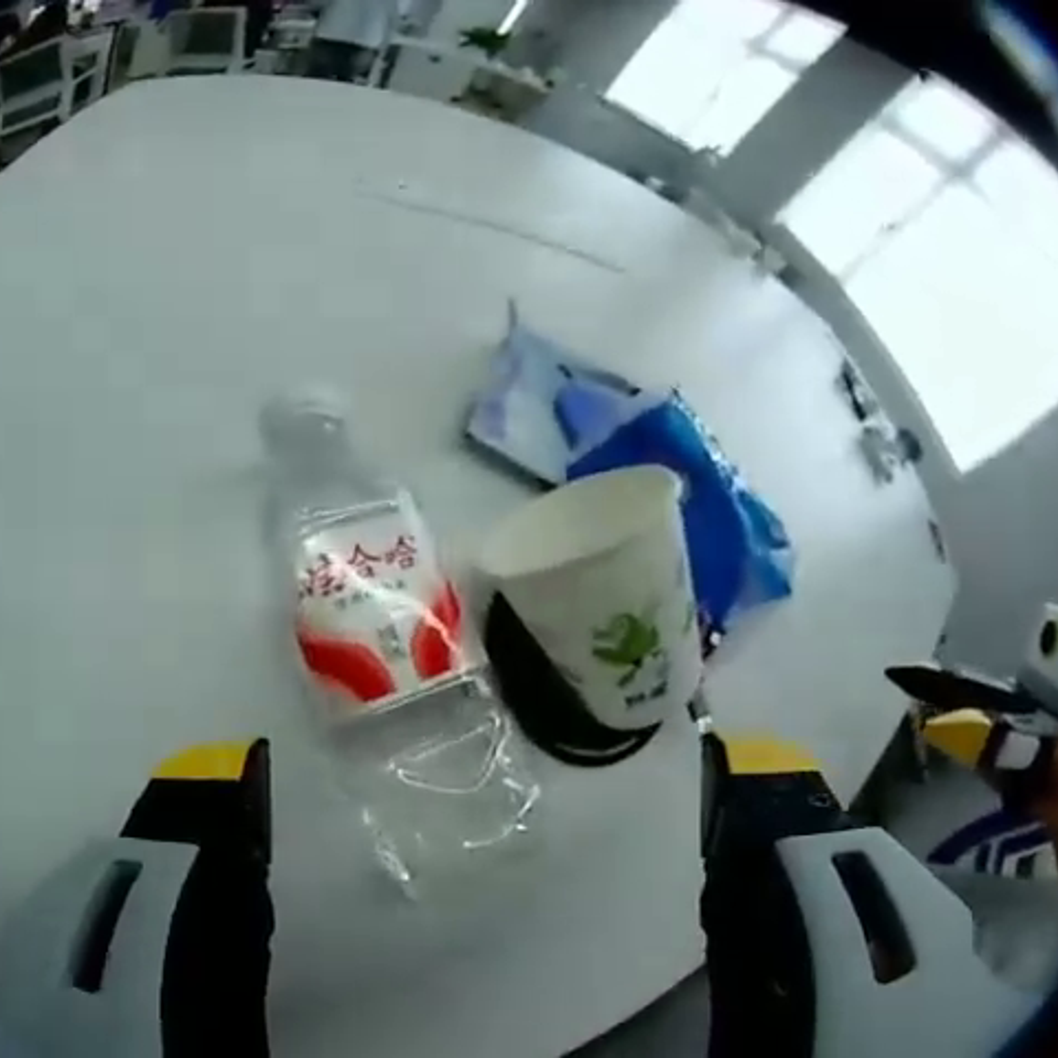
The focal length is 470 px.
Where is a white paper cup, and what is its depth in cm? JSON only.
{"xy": [589, 563], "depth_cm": 12.9}
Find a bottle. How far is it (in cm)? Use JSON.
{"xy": [422, 739], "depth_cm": 16.2}
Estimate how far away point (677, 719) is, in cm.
21.1
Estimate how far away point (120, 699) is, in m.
0.121
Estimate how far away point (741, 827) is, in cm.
6.1
